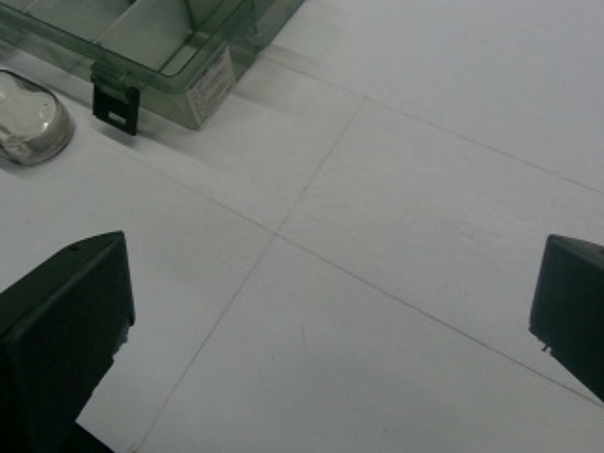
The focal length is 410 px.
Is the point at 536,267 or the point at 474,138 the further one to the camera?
the point at 474,138

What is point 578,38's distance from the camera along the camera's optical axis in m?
0.24

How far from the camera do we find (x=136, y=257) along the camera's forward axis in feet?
0.62

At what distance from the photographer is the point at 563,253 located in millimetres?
83

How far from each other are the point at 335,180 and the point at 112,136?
12.3cm

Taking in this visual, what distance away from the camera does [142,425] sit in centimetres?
16.0

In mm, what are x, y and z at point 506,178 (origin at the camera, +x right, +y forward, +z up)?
(99, 201, 23)

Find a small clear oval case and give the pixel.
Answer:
(10,114)

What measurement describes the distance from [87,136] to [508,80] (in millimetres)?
232

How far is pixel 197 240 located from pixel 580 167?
0.621ft

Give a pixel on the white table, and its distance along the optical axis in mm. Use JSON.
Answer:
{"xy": [461, 189], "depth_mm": 199}

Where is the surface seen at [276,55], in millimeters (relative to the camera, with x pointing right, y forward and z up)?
(-15, 239, 100)

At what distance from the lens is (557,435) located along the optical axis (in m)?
0.16

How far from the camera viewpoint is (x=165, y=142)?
0.709 feet

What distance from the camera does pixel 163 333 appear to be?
175mm

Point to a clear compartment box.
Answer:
[148,38]

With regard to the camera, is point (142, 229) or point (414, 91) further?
point (414, 91)

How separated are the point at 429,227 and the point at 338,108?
0.08 metres

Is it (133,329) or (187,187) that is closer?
(133,329)

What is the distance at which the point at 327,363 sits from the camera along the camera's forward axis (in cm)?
16.8
